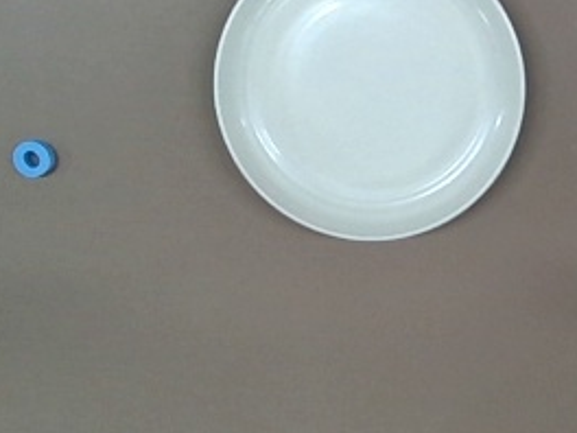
1. From the camera, how far is point <121, 294>, in centimeters? Tell me briefly.
63.0 cm from the camera.
2. Distance of point <36, 132> from the lens, in centimeters? Answer in a sentence.
The camera is 60.8 cm from point <36, 132>.
3. How far is point <36, 132> to point <42, 278>, in centimeters? Tell me briefly.
roughly 10.4 cm
4. I want to know how far point <14, 186> is from point <425, 399>. I need it in centimeters. Answer in a sentence.
It comes to 32.2 cm.
5. What distance is point <425, 399> from the camera at, in centimeters? Tell me briefly.
Roughly 61.1 cm from the viewpoint.
